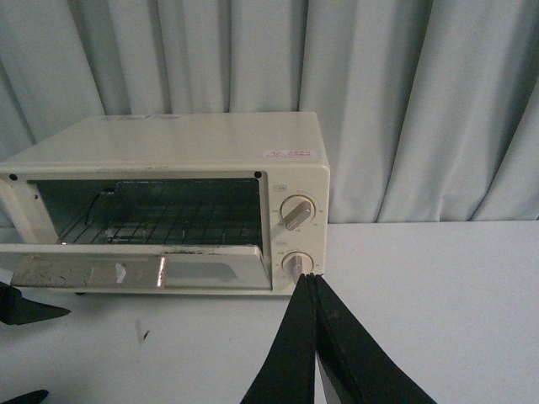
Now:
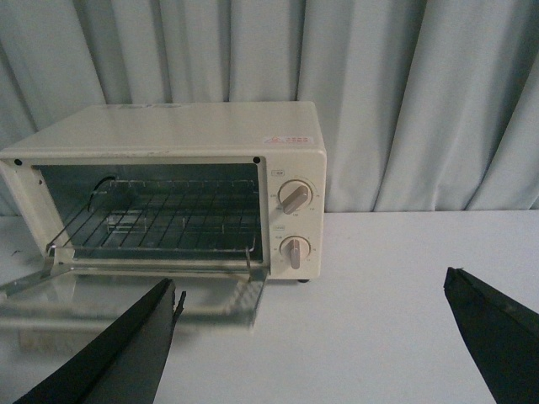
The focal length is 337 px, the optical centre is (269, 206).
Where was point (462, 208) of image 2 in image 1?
[468, 218]
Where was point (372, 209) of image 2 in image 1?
[376, 220]
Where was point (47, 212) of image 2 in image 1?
[43, 227]
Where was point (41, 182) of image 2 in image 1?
[37, 196]
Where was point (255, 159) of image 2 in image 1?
[256, 174]
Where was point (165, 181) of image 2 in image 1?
[165, 192]
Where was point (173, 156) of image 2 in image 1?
[172, 170]
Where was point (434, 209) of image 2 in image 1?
[439, 219]
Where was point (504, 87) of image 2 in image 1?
[510, 96]
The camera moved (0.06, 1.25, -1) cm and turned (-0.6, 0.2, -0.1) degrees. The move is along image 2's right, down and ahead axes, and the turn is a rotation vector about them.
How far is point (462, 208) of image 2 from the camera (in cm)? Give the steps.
Same point in image 1: (468, 218)
Lens distortion: small
With the camera's turn undone = (468, 218) rotated by (0.6, -0.2, 0.1) degrees = (466, 215)
Disparity in y = 215 - 208 = 7 px, too small to triangulate
Depth ≈ 58.3 cm
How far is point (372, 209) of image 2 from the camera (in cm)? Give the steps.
Same point in image 1: (376, 220)
Lens distortion: small
With the camera's turn undone = (376, 220) rotated by (0.6, -0.2, 0.1) degrees = (375, 217)
Disparity in y = 217 - 209 = 8 px, too small to triangulate
Depth ≈ 58.5 cm
